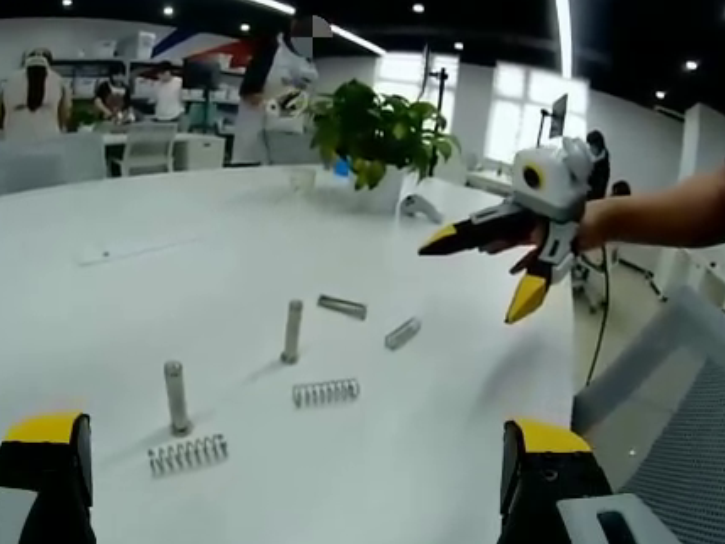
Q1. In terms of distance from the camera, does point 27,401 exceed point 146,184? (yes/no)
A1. No.

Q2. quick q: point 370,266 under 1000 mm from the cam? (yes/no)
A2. Yes.

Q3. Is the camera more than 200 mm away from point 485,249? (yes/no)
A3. Yes.

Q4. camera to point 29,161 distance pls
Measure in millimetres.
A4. Roughly 661 mm.

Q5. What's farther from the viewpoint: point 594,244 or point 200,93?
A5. Point 200,93.

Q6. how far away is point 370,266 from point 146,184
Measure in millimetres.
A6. Roughly 722 mm.

